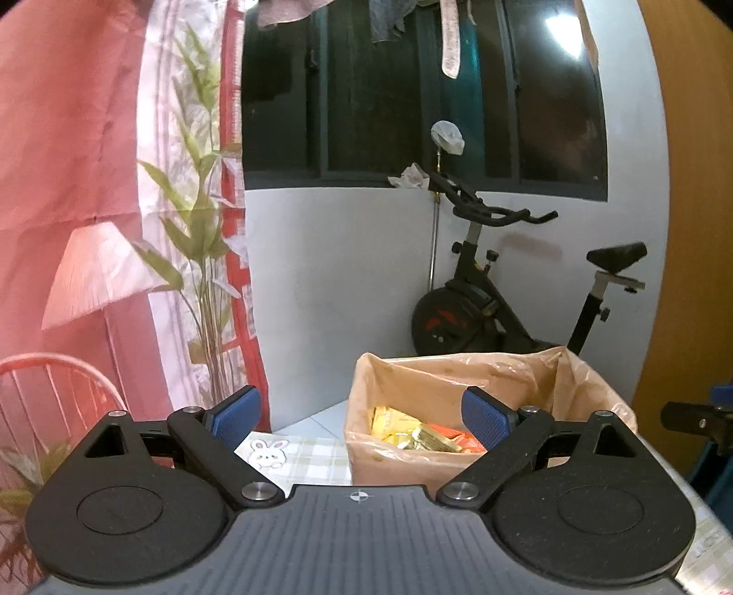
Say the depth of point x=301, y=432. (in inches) 53.7
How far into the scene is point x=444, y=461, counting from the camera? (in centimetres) 25.3
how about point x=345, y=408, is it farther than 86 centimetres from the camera Yep.
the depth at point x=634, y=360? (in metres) 1.084
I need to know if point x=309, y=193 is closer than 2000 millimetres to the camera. Yep.
